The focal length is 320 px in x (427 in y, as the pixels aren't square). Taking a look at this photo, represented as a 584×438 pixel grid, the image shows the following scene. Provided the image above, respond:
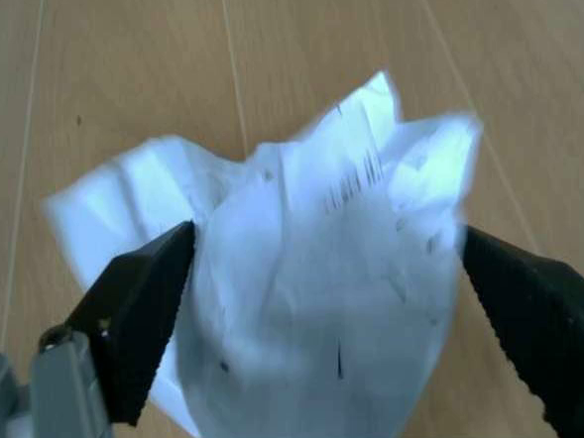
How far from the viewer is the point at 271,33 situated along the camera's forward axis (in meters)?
0.225

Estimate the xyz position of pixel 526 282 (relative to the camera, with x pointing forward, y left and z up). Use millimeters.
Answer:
(89, -66, -13)

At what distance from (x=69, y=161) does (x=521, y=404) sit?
0.266 meters

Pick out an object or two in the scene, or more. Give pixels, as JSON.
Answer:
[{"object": "wad", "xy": [303, 295]}]

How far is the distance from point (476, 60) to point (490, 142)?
4.7cm

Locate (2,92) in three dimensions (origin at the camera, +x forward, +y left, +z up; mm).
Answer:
(222, 201, 66)

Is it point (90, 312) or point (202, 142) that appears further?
point (202, 142)

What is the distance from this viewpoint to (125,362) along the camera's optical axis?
0.078m

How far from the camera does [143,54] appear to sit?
227 mm

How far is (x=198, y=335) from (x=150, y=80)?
146mm

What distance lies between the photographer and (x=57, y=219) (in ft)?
0.612

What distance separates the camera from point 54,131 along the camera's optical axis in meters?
0.209

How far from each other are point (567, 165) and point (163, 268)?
8.38 inches

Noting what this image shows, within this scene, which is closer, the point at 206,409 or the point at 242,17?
the point at 206,409

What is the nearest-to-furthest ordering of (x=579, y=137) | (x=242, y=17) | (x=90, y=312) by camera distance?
(x=90, y=312)
(x=579, y=137)
(x=242, y=17)

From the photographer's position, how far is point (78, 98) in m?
0.217

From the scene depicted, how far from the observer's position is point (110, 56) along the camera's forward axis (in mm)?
228

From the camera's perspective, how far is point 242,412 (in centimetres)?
13.2
